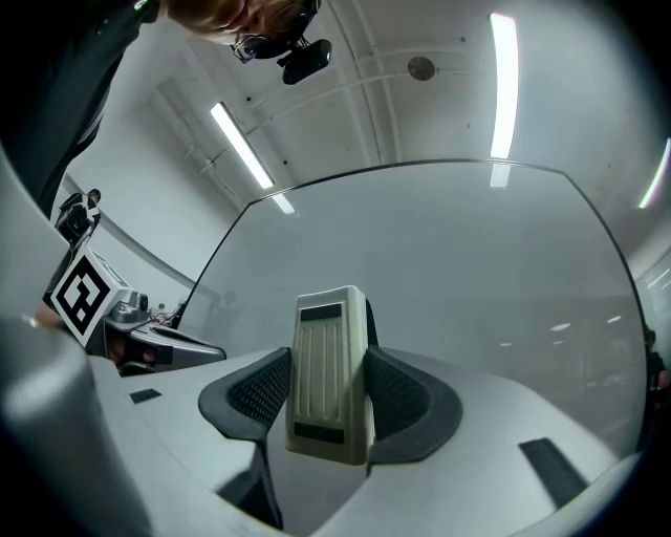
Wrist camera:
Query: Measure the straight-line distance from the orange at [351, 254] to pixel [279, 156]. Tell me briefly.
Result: I don't see an orange.
Query: Is pixel [427, 313] nearer to the camera than pixel [277, 323], or the other way round? Tell me briefly.
Result: pixel [427, 313]
Query: At what distance from the camera does the board at [450, 274] appear? Tell me briefly.
Result: I'd estimate 19.8 cm.
Query: Is it more than 40 cm from the camera to pixel [477, 270]?
Result: no
